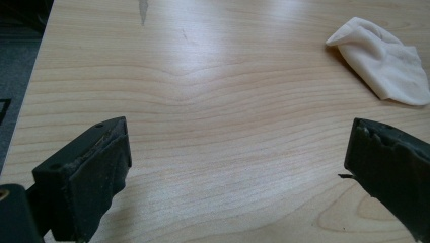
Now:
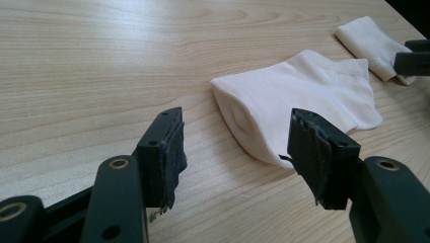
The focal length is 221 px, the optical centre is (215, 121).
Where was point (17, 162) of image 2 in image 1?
[328, 78]
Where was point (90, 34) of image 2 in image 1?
[318, 30]
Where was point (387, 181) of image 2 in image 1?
on the gripper
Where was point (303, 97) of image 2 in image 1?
out of view
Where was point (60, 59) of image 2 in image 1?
[314, 39]
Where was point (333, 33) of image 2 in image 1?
out of view
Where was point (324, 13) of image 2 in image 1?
out of view
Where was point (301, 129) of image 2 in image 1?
on the gripper
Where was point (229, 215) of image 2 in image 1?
out of view
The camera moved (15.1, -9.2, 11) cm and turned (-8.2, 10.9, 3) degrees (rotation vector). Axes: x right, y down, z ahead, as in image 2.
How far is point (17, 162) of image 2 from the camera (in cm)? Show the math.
Match in image 1: (328, 78)
Lens distortion: small
Corrected for the turn = (328, 78) rotated by (8.2, -10.9, -3) degrees = (279, 44)
Shift in x = 279 - 17 = 262 px
Pixels from centre = 279 - 215 = 64 px
Depth = (focal length * move right - pixels from centre * move ahead) / shift = (221 * 15.1 - 64 * 11) / 262 = (3337.1 - 704) / 262 = 2633.1 / 262 = 10.0 cm
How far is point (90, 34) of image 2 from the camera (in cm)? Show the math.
Match in image 1: (318, 30)
Lens distortion: small
Corrected for the turn = (318, 30) rotated by (8.2, -10.9, -3) degrees = (270, -6)
Shift in x = 270 - 90 = 180 px
Pixels from centre = 270 - 215 = 55 px
Depth = (focal length * move right - pixels from centre * move ahead) / shift = (221 * 15.1 - 55 * 11) / 180 = (3337.1 - 605) / 180 = 2732.1 / 180 = 15.2 cm
